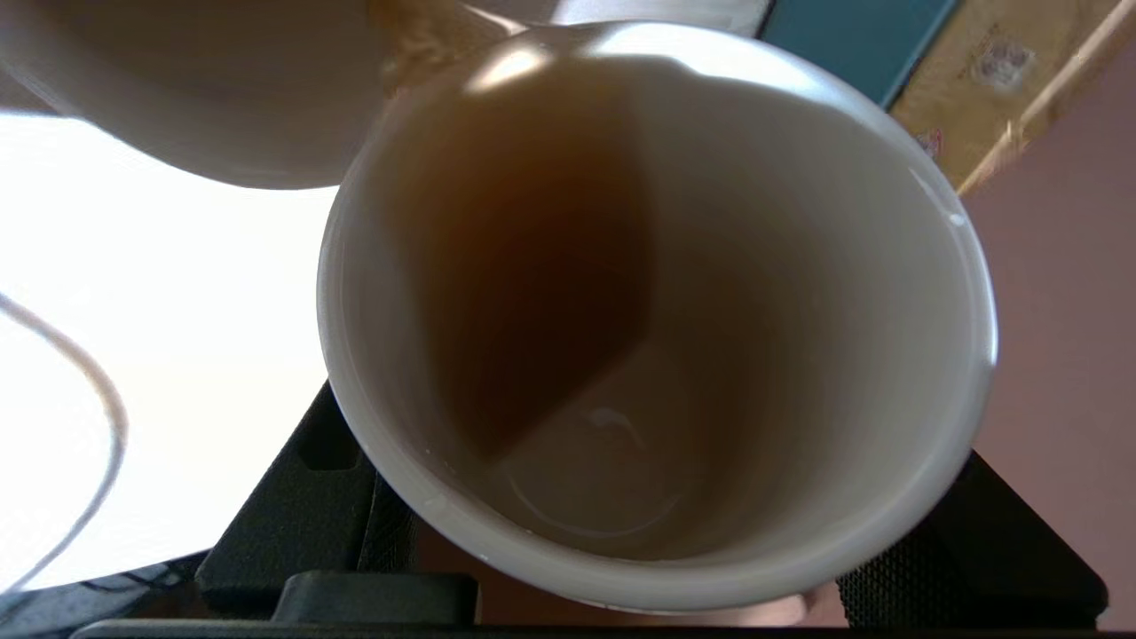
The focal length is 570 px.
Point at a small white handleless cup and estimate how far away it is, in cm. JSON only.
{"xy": [656, 320], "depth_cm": 13.7}
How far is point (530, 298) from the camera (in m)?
0.128
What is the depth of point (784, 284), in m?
0.105
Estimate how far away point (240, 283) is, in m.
0.230
